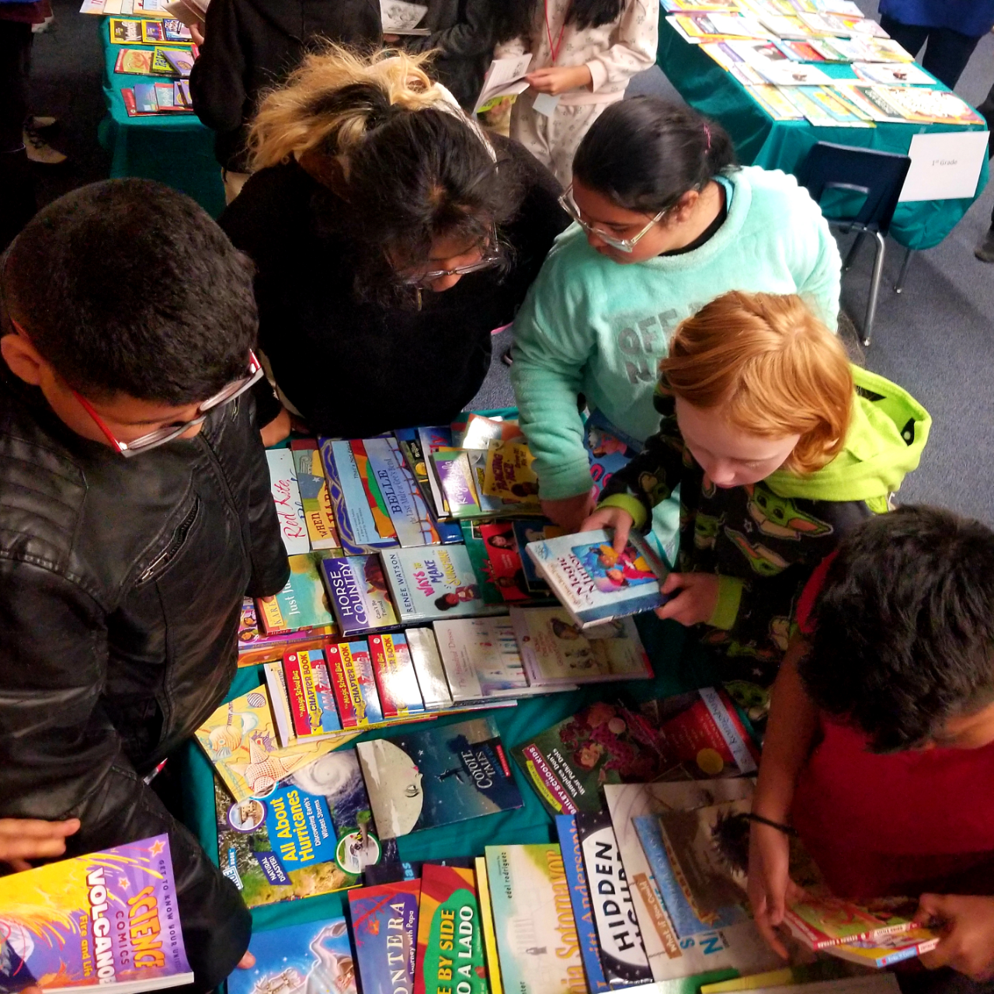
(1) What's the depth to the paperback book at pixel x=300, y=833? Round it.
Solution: The camera is 153 cm from the paperback book at pixel x=300, y=833.
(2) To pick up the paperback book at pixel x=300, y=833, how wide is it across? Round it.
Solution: roughly 19 cm
